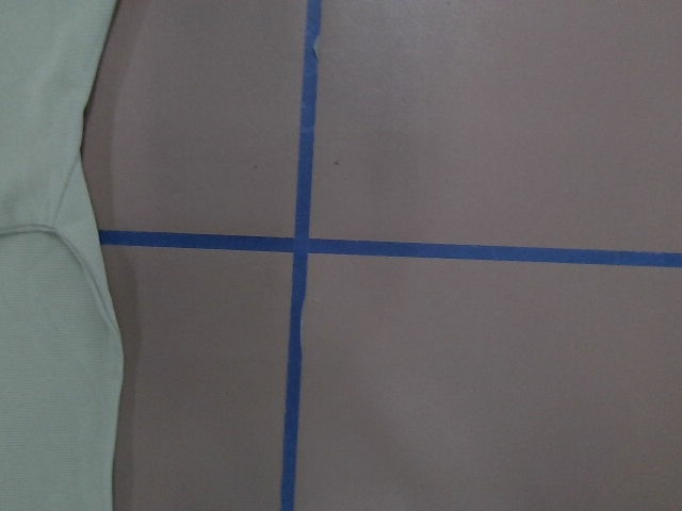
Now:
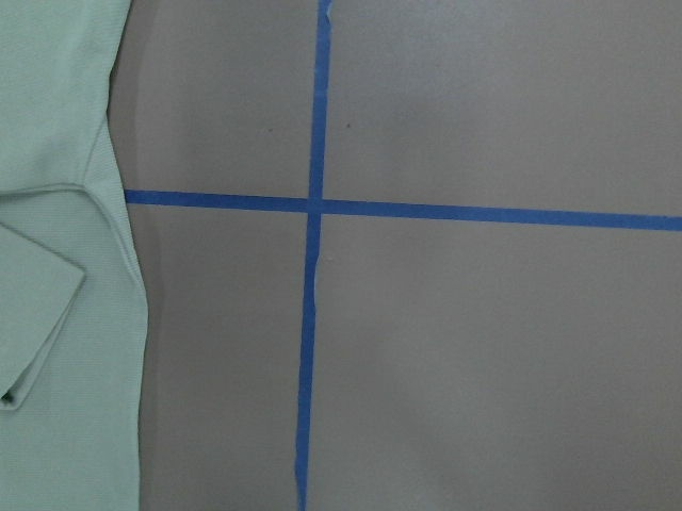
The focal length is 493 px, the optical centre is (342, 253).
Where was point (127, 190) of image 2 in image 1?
[102, 230]
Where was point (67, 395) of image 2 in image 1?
[36, 450]
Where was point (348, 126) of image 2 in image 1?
[336, 163]
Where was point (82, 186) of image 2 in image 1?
[53, 228]
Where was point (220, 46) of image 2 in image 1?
[201, 80]
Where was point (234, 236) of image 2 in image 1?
[217, 278]
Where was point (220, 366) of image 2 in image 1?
[202, 416]
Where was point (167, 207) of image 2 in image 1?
[145, 247]
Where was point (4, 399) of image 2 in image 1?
out of view
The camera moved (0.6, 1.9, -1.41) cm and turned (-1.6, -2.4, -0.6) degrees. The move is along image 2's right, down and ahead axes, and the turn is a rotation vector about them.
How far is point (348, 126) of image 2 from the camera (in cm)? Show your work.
In image 1: (336, 163)
Lens distortion: small
Without the rotation = (336, 163) rotated by (1.6, 2.4, 0.6) degrees = (358, 149)
Shift in y = 149 - 126 = 23 px
Pixels from centre = 149 - 253 = -104 px
Depth = (focal length * move down - pixels from centre * move ahead) / shift = (493 * 1.9 - (-104) * (-1.41)) / 23 = (936.7 - 146.64) / 23 = 790.06 / 23 = 34.4 cm
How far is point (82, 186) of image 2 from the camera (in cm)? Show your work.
In image 1: (53, 228)
Lens distortion: small
Without the rotation = (53, 228) rotated by (1.6, 2.4, 0.6) degrees = (80, 212)
Shift in y = 212 - 186 = 26 px
Pixels from centre = 212 - 253 = -41 px
Depth = (focal length * move down - pixels from centre * move ahead) / shift = (493 * 1.9 - (-41) * (-1.41)) / 26 = (936.7 - 57.81) / 26 = 878.89 / 26 = 33.8 cm
